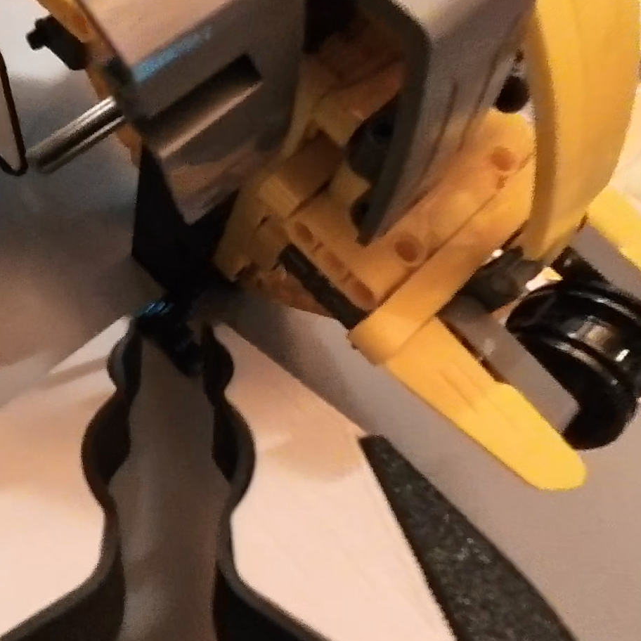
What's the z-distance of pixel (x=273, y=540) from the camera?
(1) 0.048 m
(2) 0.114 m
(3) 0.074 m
(3) 0.074 m
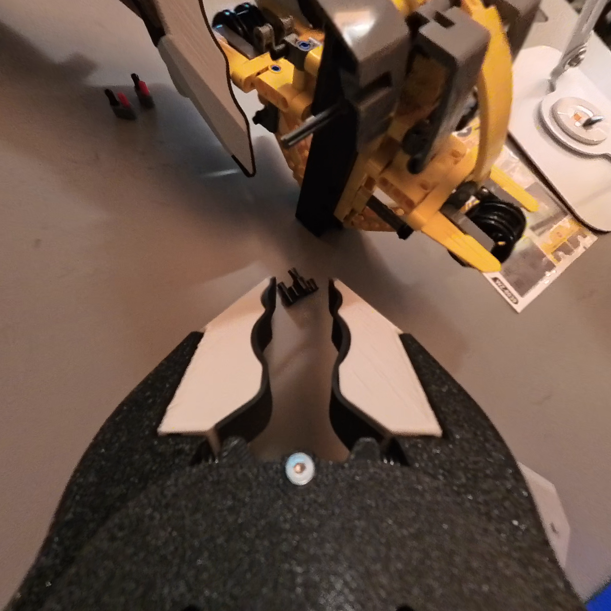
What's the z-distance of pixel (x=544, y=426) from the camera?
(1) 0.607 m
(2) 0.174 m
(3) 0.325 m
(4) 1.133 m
(2) 0.174 m
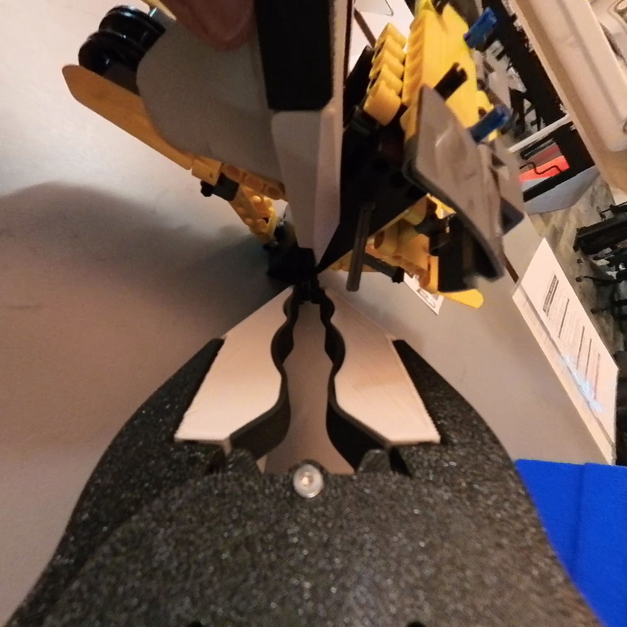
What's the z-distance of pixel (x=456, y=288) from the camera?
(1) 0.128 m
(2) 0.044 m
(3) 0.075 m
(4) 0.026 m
(3) 0.075 m
